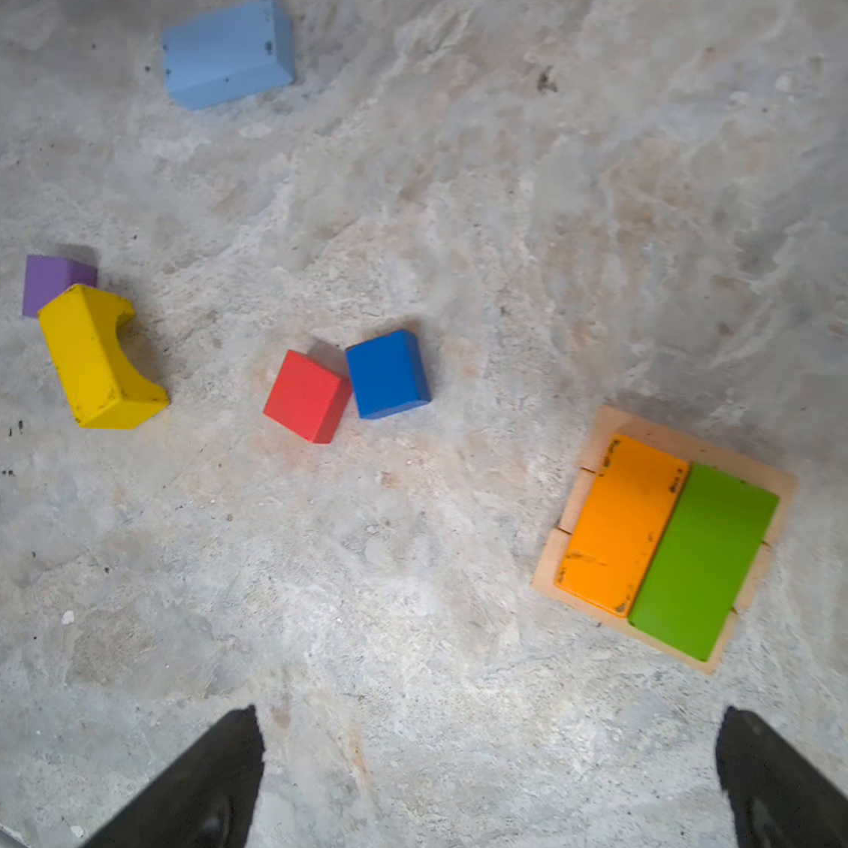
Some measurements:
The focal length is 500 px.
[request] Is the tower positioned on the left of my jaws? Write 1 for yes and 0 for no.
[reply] 0
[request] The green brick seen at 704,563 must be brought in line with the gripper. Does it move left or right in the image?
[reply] left
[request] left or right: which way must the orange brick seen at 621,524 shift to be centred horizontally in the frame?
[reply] left
